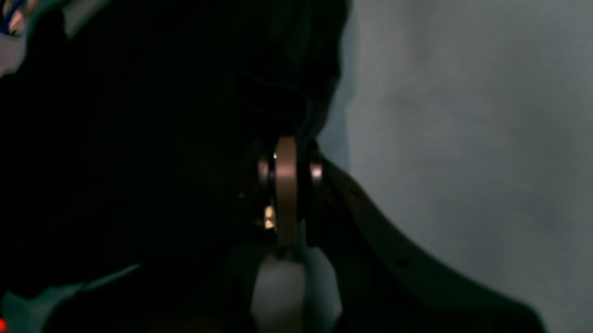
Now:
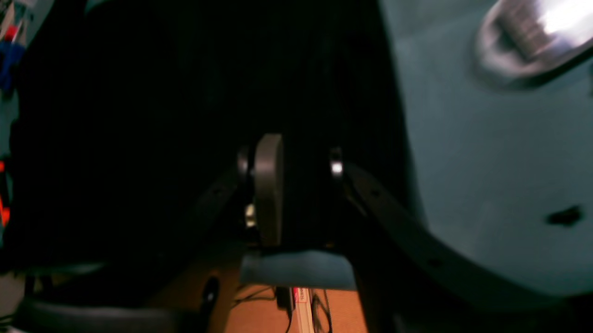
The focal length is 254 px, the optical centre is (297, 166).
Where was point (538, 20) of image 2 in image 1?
out of view
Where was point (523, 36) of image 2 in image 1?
out of view
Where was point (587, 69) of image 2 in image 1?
out of view
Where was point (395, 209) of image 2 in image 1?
on the gripper
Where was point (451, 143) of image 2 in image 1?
out of view
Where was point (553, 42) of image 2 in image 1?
out of view
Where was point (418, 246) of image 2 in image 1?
on the gripper
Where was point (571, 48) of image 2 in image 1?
out of view
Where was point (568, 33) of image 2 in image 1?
out of view
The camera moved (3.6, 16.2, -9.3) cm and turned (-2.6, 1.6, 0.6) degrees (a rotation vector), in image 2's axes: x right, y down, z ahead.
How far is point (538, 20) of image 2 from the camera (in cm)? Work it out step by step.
Same point in image 1: out of view, so can't triangulate
Estimated depth ≈ 13.3 cm
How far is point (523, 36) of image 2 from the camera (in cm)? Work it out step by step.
Same point in image 1: out of view, so can't triangulate
Estimated depth ≈ 13.9 cm
